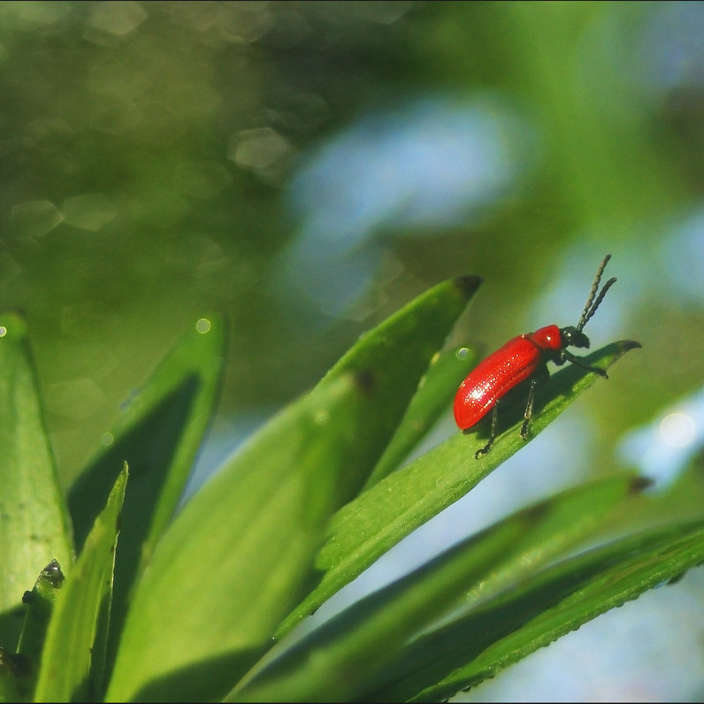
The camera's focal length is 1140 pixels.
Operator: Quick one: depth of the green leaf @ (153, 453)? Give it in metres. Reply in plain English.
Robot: From the lens, the green leaf @ (153, 453) is about 0.057 metres away.
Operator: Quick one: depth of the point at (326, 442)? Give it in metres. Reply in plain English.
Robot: From the lens, the point at (326, 442) is about 0.038 metres away.
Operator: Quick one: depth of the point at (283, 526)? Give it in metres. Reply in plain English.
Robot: From the lens, the point at (283, 526) is about 0.038 metres away.
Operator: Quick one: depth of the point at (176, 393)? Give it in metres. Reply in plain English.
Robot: From the lens, the point at (176, 393) is about 0.059 metres away.
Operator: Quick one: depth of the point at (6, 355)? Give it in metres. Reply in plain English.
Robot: From the lens, the point at (6, 355) is about 0.054 metres away.
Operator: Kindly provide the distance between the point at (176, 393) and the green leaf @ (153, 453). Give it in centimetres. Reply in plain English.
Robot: As the crow flies, the point at (176, 393) to the green leaf @ (153, 453) is 0.4 centimetres.
